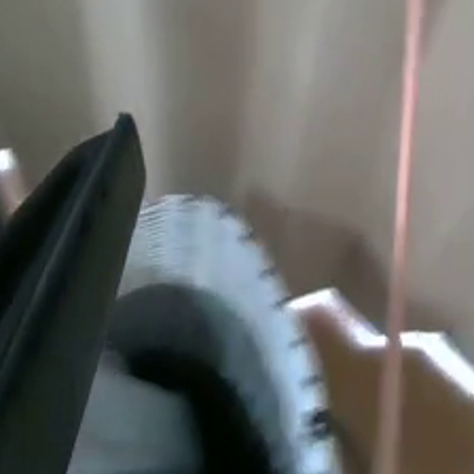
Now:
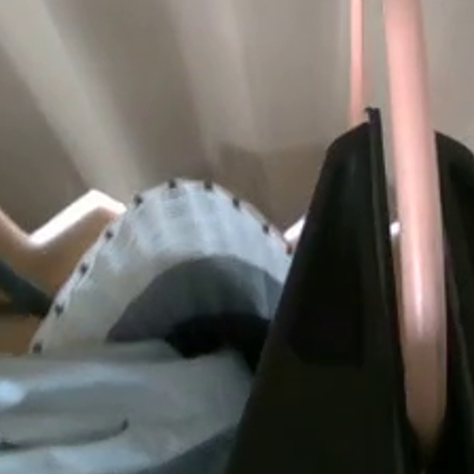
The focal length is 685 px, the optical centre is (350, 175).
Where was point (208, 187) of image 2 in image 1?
[225, 213]
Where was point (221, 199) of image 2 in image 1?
[232, 229]
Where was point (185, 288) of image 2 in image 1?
[162, 313]
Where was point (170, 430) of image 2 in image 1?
[97, 448]
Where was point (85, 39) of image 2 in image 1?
[167, 28]
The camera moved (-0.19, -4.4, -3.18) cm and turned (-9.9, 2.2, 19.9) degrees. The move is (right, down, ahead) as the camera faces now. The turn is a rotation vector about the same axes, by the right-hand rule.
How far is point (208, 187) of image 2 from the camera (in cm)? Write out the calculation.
Match in image 1: (225, 213)
Lens distortion: small
Without the rotation = (225, 213) rotated by (9.9, -2.2, -19.9) degrees = (198, 142)
Parallax in y = 142 − 187 = -45 px
Pixels from centre = 142 − 175 = -33 px
Depth = (focal length × move down − pixels from centre × move ahead) ÷ parallax = (685 × (-4.4) − (-33) × (-3.18)) ÷ (-45) = (-3014 − 104.94) ÷ (-45) = -3118.94 ÷ (-45) = 69.3 cm
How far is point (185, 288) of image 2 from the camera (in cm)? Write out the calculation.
Match in image 1: (162, 313)
Lens distortion: small
Without the rotation = (162, 313) rotated by (9.9, -2.2, -19.9) degrees = (177, 255)
Parallax in y = 255 − 288 = -33 px
Pixels from centre = 255 − 175 = 80 px
Depth = (focal length × move down − pixels from centre × move ahead) ÷ parallax = (685 × (-4.4) − 80 × (-3.18)) ÷ (-33) = (-3014 − (-254.4)) ÷ (-33) = -2759.6 ÷ (-33) = 83.6 cm
